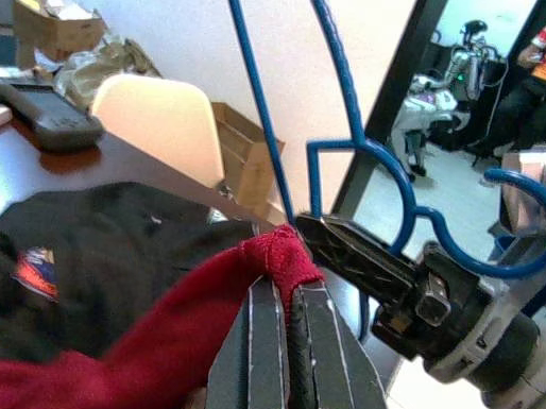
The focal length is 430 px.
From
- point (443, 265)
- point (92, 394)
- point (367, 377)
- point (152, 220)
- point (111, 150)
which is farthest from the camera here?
point (111, 150)

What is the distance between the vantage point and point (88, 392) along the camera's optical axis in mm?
166

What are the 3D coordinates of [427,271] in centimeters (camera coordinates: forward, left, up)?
(23.2, -8.2, -3.5)

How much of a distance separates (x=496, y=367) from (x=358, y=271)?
82 mm

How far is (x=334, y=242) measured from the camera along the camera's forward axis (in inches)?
9.68

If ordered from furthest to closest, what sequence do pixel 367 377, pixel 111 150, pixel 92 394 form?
1. pixel 111 150
2. pixel 92 394
3. pixel 367 377

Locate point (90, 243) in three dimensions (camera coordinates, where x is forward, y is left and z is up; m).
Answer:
(0.325, 0.141, -0.030)

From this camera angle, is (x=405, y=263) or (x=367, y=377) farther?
(x=405, y=263)

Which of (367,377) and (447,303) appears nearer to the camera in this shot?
(367,377)

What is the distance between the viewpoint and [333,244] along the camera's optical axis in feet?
0.81

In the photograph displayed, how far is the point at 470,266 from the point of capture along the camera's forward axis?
22.1 cm

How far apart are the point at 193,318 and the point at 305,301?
2.16 inches

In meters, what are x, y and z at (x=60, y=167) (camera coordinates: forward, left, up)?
(0.563, 0.285, 0.050)

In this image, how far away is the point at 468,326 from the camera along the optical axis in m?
0.22

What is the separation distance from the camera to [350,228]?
0.24 m

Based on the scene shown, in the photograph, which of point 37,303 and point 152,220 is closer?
point 37,303

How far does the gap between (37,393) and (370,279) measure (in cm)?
18.7

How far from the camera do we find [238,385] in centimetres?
7.0

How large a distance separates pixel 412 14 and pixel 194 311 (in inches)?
60.20

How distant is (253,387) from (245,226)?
0.39 m

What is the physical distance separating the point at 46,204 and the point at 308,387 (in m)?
0.43

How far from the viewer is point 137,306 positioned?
0.32 m

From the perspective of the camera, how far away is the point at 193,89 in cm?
91.7
